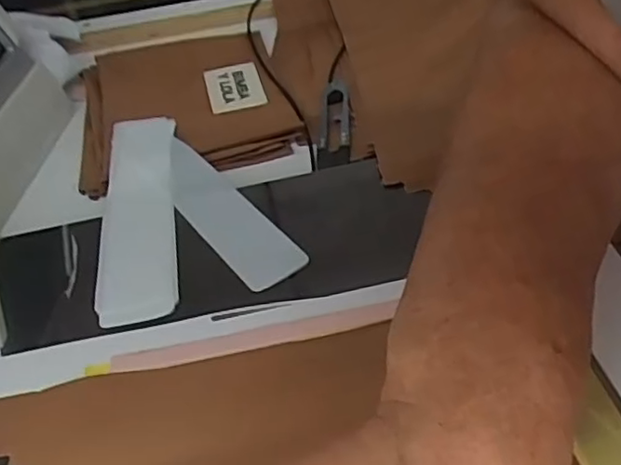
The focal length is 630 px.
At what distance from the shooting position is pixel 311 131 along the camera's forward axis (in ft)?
1.421

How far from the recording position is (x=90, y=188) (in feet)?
1.347

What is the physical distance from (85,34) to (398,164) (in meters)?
0.321

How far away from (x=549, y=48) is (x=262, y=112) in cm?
23.1

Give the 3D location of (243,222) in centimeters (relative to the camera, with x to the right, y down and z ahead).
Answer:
(-3.8, -0.6, 35.4)

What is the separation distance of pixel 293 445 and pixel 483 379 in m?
0.090

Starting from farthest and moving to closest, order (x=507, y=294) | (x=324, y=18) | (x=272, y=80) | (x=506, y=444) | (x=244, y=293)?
1. (x=324, y=18)
2. (x=272, y=80)
3. (x=244, y=293)
4. (x=507, y=294)
5. (x=506, y=444)

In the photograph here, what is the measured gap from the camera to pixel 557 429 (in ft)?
0.641

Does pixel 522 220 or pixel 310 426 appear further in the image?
pixel 310 426

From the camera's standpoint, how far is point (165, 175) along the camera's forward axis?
392 millimetres

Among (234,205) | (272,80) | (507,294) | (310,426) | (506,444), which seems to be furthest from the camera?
(272,80)

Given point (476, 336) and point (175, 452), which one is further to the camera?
point (175, 452)

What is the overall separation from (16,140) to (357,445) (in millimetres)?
336

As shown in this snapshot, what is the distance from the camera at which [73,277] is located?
618mm

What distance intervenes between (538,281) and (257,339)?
0.449ft

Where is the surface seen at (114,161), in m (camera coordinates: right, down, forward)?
(-0.131, -0.048, 0.423)

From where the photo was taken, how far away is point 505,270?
0.220 metres

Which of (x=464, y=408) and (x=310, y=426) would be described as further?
(x=310, y=426)

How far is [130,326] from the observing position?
311 millimetres

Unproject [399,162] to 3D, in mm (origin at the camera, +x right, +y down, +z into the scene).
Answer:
(55, -43, 383)

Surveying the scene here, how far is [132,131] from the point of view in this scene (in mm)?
446

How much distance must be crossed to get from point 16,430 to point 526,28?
0.938 ft

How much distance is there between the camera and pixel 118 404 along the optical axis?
0.278 metres
